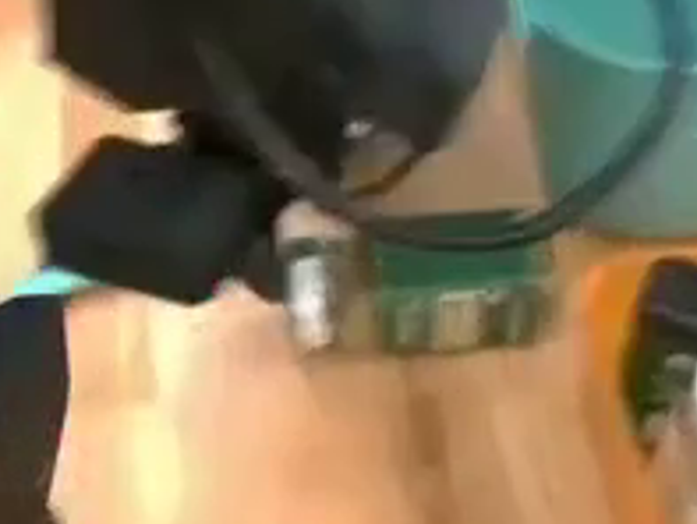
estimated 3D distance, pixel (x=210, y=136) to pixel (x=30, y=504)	9.7 inches
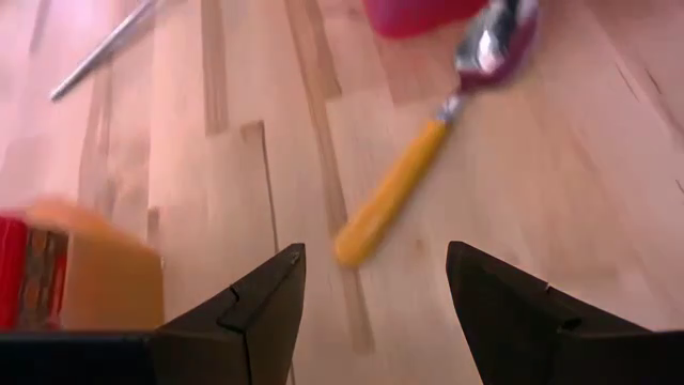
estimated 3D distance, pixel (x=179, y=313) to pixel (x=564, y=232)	8.4 inches
